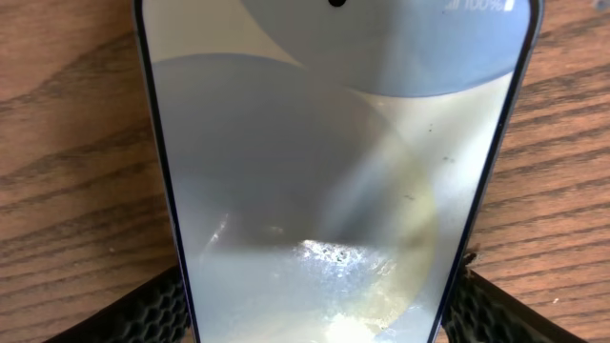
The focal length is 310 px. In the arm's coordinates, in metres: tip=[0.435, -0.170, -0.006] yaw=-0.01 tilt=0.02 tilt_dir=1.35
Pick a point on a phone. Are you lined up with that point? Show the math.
Phone: at (334, 101)
Going straight down, the gripper lands at: (302, 281)
Error right in the picture ≈ 0.005 m
Error up in the picture ≈ 0.057 m
Picture right, in the arm's axes = (cos(yaw), sin(yaw)) = (cos(-0.01), sin(-0.01)) = (1.000, -0.010)
Picture up, in the arm's axes = (-sin(yaw), cos(yaw)) = (0.010, 1.000)
Move = error right × picture right + error up × picture up = 0.005 × (1.000, -0.010) + 0.057 × (0.010, 1.000) = (0.006, 0.057) m
Target = tip + move = (0.435, -0.170) + (0.006, 0.057) = (0.441, -0.113) m
Distance to move = √(0.006² + 0.057²) = 0.057 m
Lined up (within 0.02 m)? 0.057 ≥ 0.02, so no
